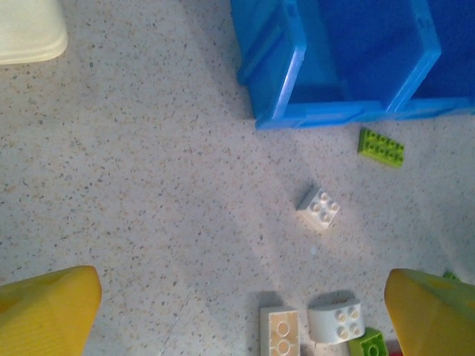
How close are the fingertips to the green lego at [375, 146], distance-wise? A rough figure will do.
Approximately 322mm.
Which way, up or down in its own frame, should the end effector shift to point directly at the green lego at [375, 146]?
Down.
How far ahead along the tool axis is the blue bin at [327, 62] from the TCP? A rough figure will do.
Approximately 324mm.
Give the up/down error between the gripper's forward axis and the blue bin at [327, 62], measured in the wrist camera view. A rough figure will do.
Up 37mm.
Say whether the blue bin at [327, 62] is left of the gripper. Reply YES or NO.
NO.
